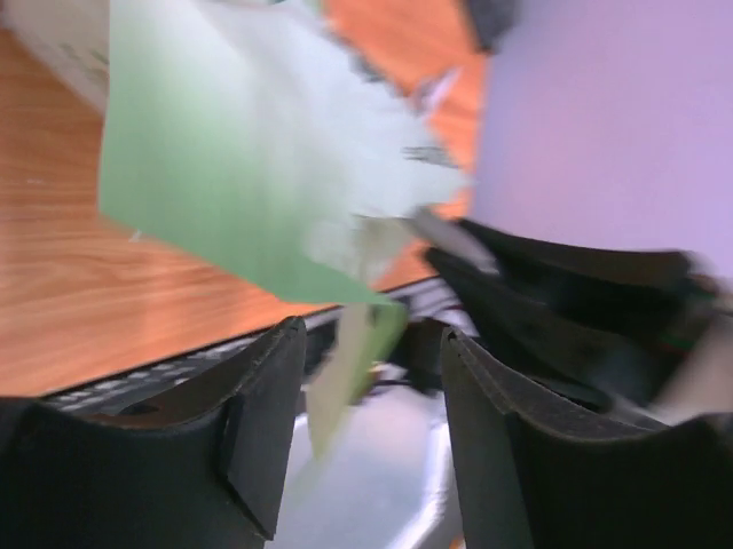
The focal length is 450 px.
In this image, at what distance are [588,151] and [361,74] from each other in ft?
1.917

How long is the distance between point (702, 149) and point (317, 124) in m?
0.637

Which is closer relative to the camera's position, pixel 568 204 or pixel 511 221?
pixel 568 204

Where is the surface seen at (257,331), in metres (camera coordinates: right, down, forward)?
(-0.114, 0.051, 0.438)

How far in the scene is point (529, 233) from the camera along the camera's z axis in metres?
0.746

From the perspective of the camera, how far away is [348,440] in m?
0.612

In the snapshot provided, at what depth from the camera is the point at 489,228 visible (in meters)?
0.237

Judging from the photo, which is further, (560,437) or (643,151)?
(643,151)

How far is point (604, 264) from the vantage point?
19.5 centimetres

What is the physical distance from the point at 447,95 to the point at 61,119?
490 millimetres

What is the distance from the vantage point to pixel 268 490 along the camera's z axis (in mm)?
118

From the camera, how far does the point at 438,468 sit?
893 millimetres

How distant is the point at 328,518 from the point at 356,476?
0.224ft

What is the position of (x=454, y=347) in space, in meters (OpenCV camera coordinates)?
(0.025, 0.022, 0.141)

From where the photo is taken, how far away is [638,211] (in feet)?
2.147

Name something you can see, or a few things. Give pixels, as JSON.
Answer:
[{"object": "green bag", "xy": [252, 173]}]

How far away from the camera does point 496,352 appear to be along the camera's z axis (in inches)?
8.84

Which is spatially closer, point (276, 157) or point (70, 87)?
point (276, 157)
